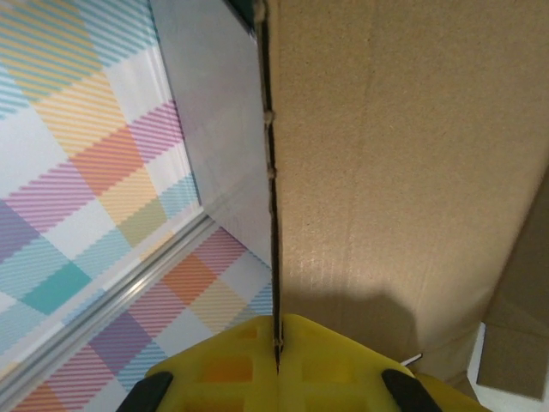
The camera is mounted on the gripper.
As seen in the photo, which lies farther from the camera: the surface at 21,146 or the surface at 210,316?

the surface at 210,316

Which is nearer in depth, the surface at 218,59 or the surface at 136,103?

the surface at 218,59

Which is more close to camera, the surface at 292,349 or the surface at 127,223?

the surface at 292,349

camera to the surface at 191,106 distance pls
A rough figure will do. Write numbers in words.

forty-seven centimetres

